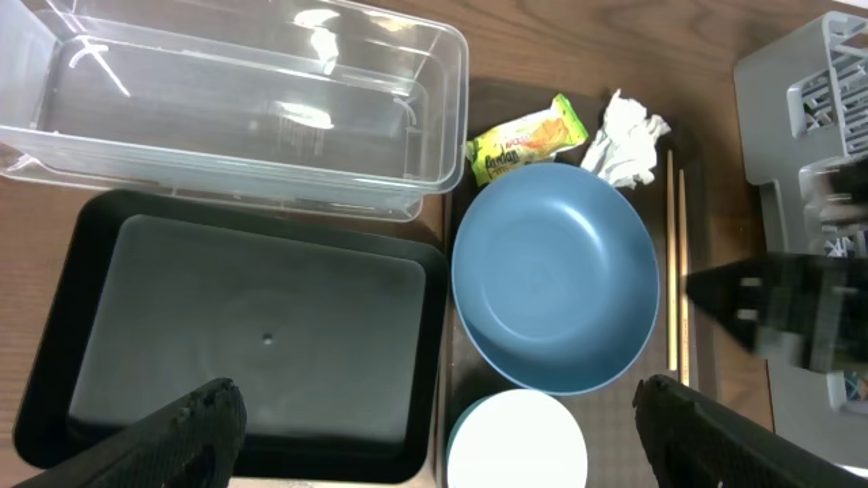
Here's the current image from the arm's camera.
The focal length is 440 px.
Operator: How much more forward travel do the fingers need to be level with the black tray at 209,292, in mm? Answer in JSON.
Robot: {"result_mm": 225}
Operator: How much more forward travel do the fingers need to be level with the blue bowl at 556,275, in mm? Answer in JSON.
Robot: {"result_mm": 298}
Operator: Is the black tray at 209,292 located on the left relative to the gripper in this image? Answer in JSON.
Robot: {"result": true}
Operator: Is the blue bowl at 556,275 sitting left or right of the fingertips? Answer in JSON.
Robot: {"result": "right"}
